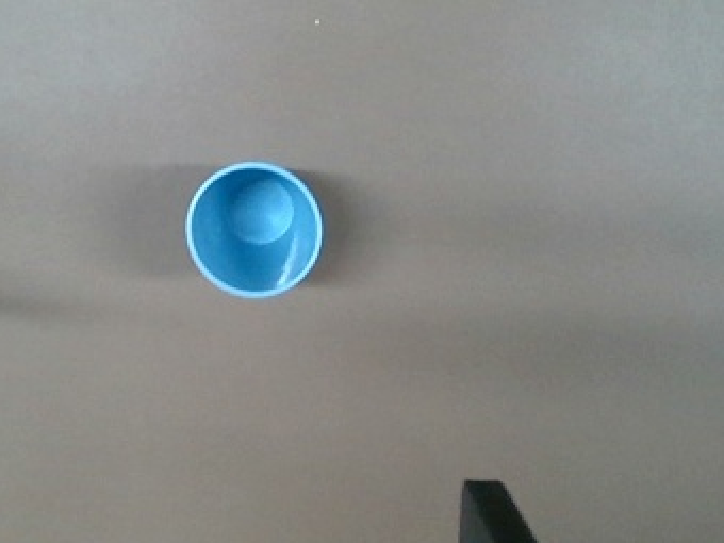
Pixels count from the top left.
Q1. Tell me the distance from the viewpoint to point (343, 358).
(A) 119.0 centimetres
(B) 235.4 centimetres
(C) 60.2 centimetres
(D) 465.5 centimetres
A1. (C)

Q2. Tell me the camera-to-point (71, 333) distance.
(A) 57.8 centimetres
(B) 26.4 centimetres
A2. (A)

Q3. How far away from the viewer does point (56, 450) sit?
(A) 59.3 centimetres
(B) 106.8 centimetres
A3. (A)

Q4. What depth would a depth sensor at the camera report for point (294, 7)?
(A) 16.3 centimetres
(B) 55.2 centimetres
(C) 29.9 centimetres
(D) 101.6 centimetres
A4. (B)

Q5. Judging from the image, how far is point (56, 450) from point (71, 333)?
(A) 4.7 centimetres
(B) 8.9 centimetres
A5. (B)

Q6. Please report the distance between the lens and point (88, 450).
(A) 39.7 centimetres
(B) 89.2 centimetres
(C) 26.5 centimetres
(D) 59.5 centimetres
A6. (D)

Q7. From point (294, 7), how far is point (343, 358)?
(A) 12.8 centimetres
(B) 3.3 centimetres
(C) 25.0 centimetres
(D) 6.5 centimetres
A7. (C)

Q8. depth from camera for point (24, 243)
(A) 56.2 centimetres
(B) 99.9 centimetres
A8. (A)

